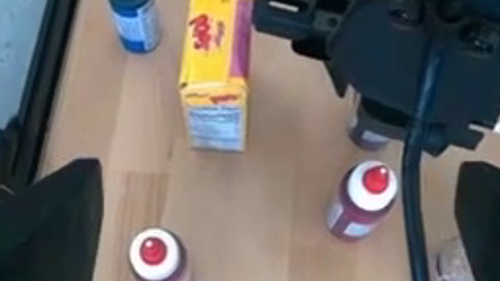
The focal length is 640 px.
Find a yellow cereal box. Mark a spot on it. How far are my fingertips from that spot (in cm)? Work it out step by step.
Where the fingertips would meet: pixel (288, 189), depth ≈ 10.9 cm
Yellow cereal box: pixel (218, 24), depth ≈ 38.6 cm
Ahead = object depth - fingertip depth = 38.6 - 10.9 = 27.7 cm
Right of the fingertips ≈ -1.5 cm
Down from the fingertips ≈ -5.2 cm
Total distance = √(ahead² + right² + down²) = √(27.7² + (-1.5)² + (-5.2)²) = 28.2 cm
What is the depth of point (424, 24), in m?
0.205
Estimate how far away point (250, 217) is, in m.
0.464
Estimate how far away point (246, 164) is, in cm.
48.1
